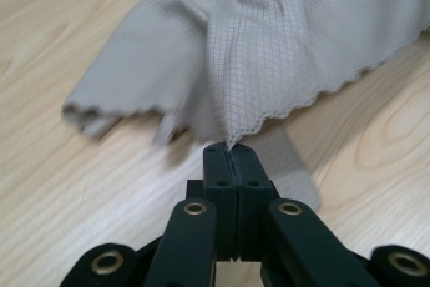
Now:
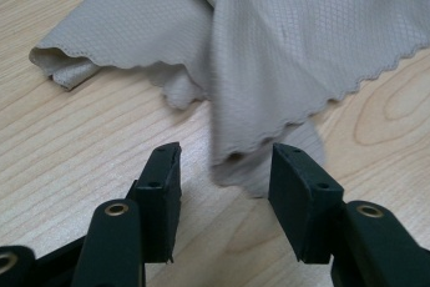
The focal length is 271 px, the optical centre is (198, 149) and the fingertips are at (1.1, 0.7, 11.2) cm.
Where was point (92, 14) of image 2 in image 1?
[105, 68]
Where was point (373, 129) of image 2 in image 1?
[374, 152]
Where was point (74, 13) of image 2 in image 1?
[90, 69]
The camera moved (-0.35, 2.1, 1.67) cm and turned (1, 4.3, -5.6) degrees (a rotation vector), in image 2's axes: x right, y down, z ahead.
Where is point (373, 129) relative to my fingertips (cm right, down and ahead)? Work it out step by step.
Same point in image 1: (374, 152)
Lens distortion: small
With the camera's turn undone = (374, 152) rotated by (-1, -4.3, 5.6) degrees = (345, 172)
Shift in y = 172 - 129 = 43 px
Pixels from centre = 172 - 149 = 23 px
Depth = (focal length * move down - pixels from centre * move ahead) / shift = (271 * 2.1 - 23 * 1.67) / 43 = (569.1 - 38.41) / 43 = 530.69 / 43 = 12.3 cm
Right of the camera = (x - centre x) * depth / focal length = (373 - 198) * 12.3 / 271 = 7.9 cm
Down from the camera = (y - centre y) * depth / focal length = (129 - 149) * 12.3 / 271 = -0.9 cm
Offset = (right, down, depth) - fingertips = (7.9, -0.9, 12.3) - (1.1, 0.7, 11.2) = (6.8, -1.6, 1.1) cm
Is that point where the fingertips would close? no
